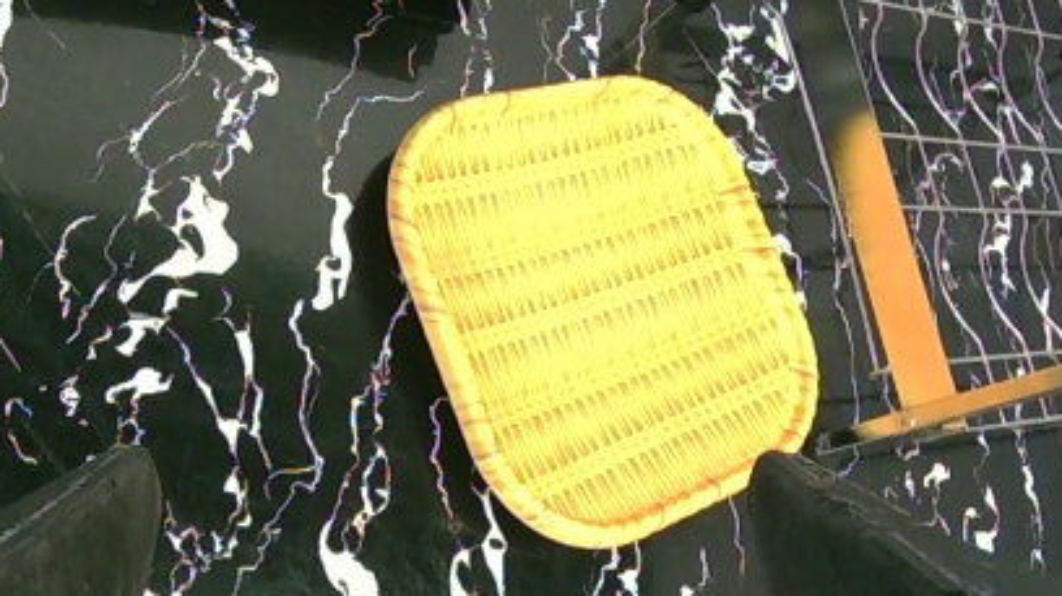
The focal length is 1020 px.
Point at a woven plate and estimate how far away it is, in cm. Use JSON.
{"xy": [618, 337], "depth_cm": 46.0}
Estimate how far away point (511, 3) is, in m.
0.50
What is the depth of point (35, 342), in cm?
34.7
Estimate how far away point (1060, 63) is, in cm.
73.7
